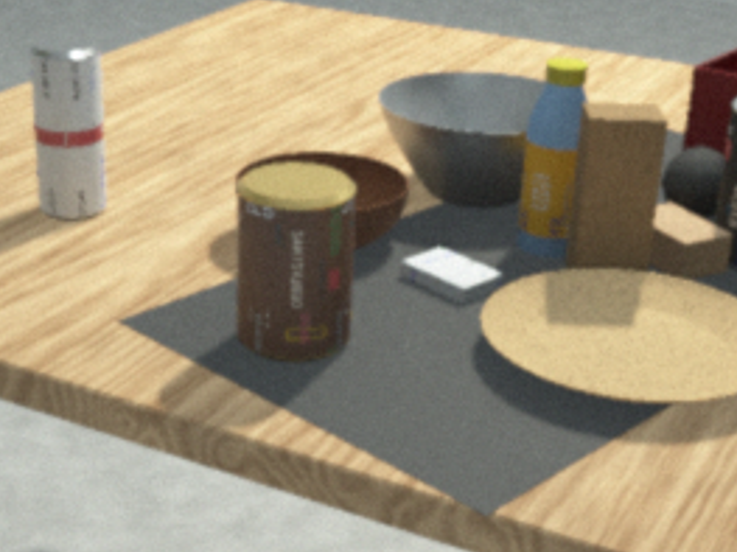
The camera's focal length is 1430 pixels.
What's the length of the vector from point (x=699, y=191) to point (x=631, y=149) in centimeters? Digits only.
15.7

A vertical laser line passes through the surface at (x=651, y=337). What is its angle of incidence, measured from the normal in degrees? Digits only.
0

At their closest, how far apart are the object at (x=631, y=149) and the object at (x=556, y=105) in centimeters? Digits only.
1.1

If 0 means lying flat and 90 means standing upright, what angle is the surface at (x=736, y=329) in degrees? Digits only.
27

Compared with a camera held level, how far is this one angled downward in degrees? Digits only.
24

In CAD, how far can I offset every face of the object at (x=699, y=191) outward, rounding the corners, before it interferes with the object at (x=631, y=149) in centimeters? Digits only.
9.3

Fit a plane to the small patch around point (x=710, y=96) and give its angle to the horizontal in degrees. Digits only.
90

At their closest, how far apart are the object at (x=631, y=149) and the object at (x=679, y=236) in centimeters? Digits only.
0.9

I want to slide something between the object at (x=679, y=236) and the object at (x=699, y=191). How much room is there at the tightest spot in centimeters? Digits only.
3.2

